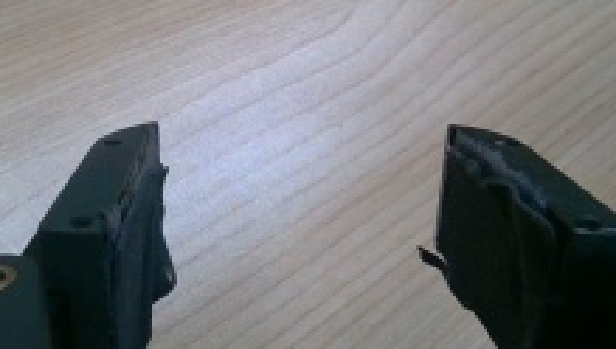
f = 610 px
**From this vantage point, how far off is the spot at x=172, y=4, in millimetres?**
176 millimetres.

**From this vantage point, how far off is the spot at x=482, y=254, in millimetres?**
93 millimetres.

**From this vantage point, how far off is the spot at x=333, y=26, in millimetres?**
193 millimetres.

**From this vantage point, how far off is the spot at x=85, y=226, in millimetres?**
73 millimetres.

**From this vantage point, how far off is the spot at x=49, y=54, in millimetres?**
157 millimetres.

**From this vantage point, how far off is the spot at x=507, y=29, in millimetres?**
218 millimetres.

